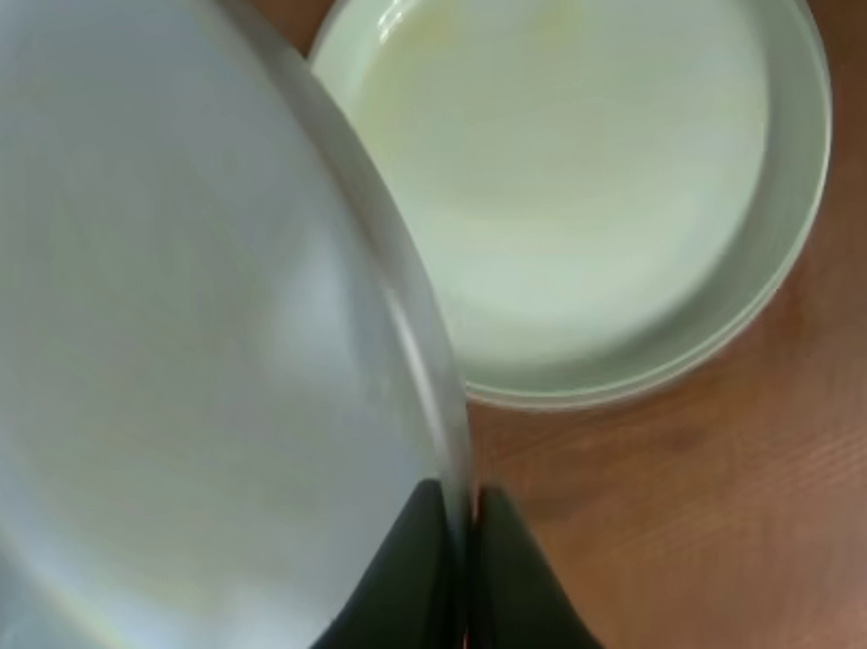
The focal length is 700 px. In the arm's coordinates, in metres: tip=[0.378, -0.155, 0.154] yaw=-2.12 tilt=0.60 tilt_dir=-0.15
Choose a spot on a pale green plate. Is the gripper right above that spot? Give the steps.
Pale green plate: pixel (585, 156)
Where the gripper would land: (578, 412)
Offset right in the image ≈ 0.005 m
Offset up in the image ≈ 0.091 m
Image right, in the arm's axes = (cos(yaw), sin(yaw)) = (cos(-2.12), sin(-2.12)) = (-0.522, -0.853)
Image up, in the arm's axes = (-sin(yaw), cos(yaw)) = (0.853, -0.522)
Move = offset right × image right + offset up × image up = 0.005 × (-0.522, -0.853) + 0.091 × (0.853, -0.522) = (0.075, -0.052) m
New position = tip + move = (0.378, -0.155) + (0.075, -0.052) = (0.453, -0.207) m
Distance to move = √(0.075² + (-0.052)²) = 0.091 m
Lined up (within 0.02 m)? 0.091 ≥ 0.02, so no
